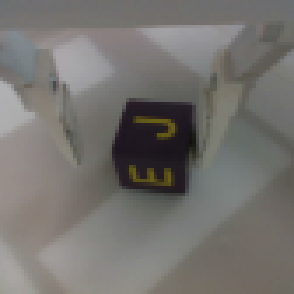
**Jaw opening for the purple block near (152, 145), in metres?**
0.036

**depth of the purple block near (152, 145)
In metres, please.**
0.179

